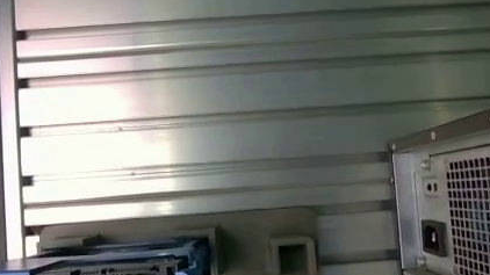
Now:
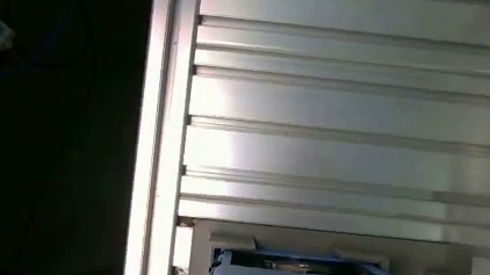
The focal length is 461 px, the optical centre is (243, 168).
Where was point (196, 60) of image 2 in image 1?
[22, 74]
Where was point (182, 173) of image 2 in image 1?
[26, 184]
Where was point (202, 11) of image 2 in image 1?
[20, 26]
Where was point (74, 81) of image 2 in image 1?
hidden
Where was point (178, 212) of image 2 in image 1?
[25, 223]
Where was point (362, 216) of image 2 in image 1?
[206, 195]
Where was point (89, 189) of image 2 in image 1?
hidden
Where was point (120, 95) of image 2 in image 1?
hidden
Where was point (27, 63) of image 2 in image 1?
out of view
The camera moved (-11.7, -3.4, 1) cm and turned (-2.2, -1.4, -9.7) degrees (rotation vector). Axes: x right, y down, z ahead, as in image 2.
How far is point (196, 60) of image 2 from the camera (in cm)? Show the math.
Match in image 1: (22, 74)
Lens distortion: small
Corrected for the turn = (22, 74) rotated by (2.2, 1.4, 9.7) degrees = (54, 22)
Shift in x = 54 - 196 = -142 px
Pixels from centre = 54 - 243 = -189 px
Depth = (focal length * move right - pixels from centre * move ahead) / shift = (461 * (-11.7) - (-189) * 1) / (-142) = (-5393.7 - (-189)) / (-142) = -5204.7 / (-142) = 36.7 cm
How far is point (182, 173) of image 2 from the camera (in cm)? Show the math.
Match in image 1: (26, 184)
Lens distortion: small
Corrected for the turn = (26, 184) rotated by (2.2, 1.4, 9.7) degrees = (41, 131)
Shift in x = 41 - 182 = -141 px
Pixels from centre = 41 - 243 = -202 px
Depth = (focal length * move right - pixels from centre * move ahead) / shift = (461 * (-11.7) - (-202) * 1) / (-141) = (-5393.7 - (-202)) / (-141) = -5191.7 / (-141) = 36.8 cm
